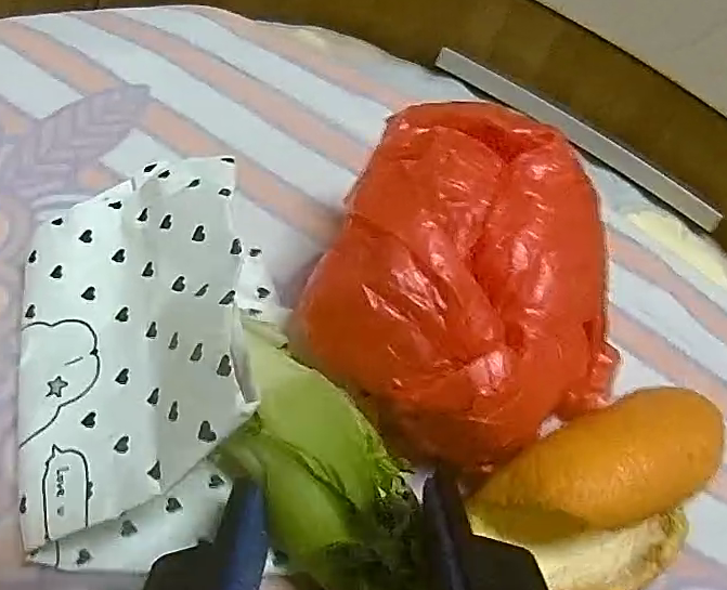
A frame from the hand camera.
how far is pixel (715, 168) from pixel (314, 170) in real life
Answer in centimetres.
About 17.4 centimetres.

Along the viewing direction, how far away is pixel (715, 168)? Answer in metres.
About 0.257 metres.

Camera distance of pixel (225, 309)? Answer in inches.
About 4.9 inches.

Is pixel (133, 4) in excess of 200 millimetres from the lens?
Yes.

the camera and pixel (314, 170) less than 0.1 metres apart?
No.

